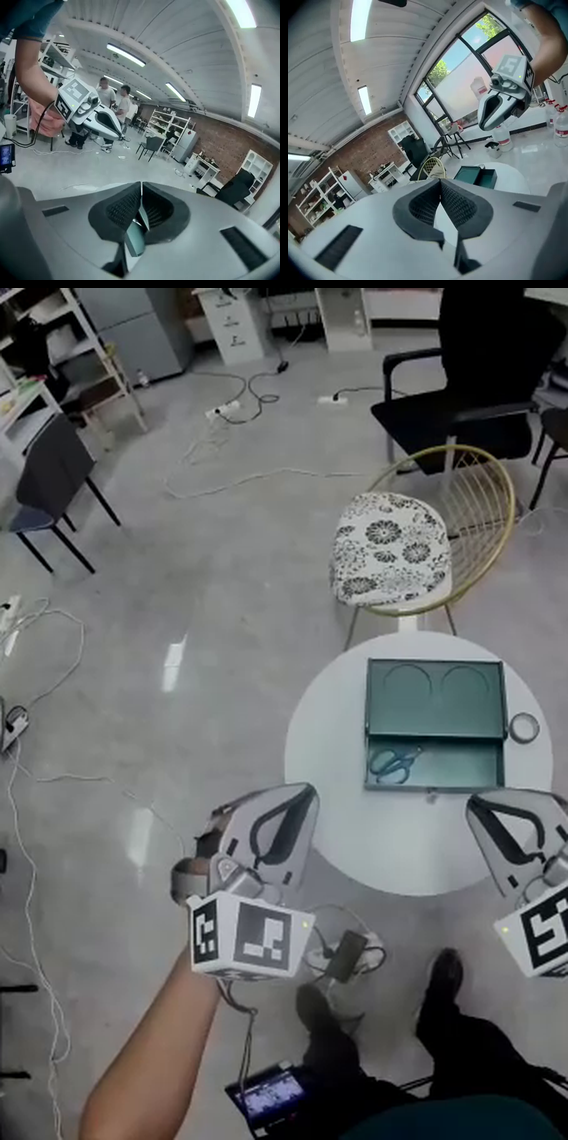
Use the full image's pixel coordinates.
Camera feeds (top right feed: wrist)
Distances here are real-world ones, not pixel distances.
pixel (372, 164) to pixel (510, 138) straight line ... 5.72 meters
pixel (444, 84) depth value ... 2.88 meters
far object pixel (372, 164) vs the container seen at (475, 176) ... pixel (372, 164)
